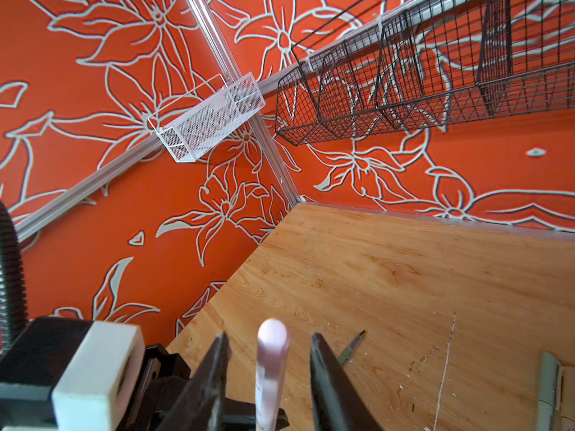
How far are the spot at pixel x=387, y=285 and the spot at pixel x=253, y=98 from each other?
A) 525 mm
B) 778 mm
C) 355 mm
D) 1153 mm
A

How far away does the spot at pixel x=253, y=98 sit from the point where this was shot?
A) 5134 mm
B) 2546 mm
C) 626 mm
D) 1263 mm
C

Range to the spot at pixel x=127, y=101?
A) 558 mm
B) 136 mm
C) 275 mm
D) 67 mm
A

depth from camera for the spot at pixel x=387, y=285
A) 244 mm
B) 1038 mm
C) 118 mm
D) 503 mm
D

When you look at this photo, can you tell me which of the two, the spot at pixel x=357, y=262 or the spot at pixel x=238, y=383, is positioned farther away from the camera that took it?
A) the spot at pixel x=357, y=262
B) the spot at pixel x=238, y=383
A

